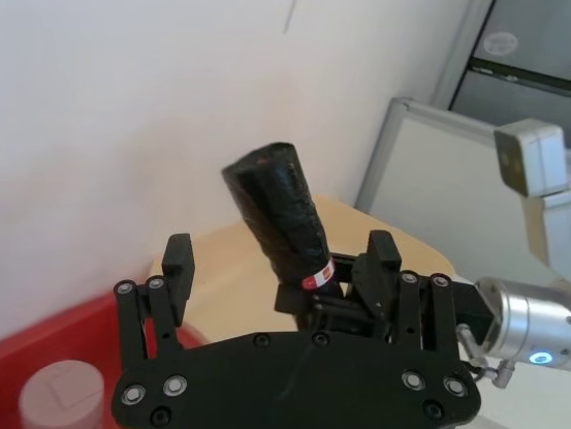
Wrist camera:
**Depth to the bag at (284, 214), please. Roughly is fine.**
The depth is 23 centimetres.

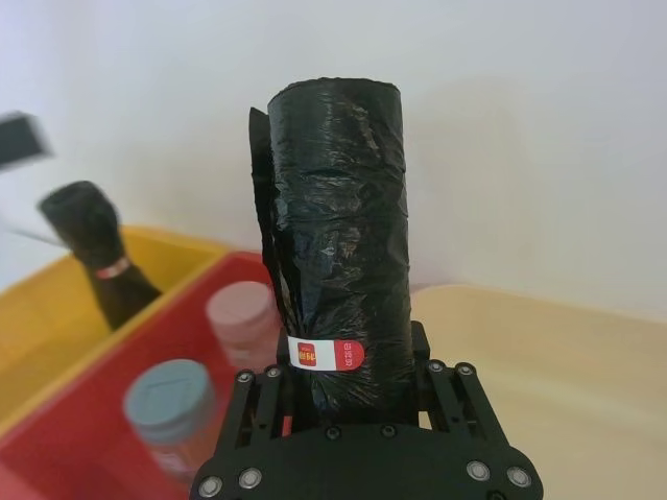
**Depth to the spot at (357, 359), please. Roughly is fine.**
The depth is 13 centimetres.

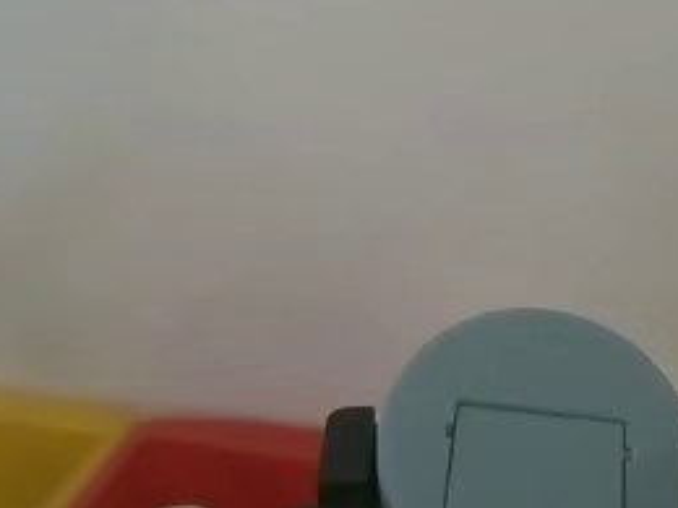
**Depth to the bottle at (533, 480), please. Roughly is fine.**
The depth is 15 centimetres.

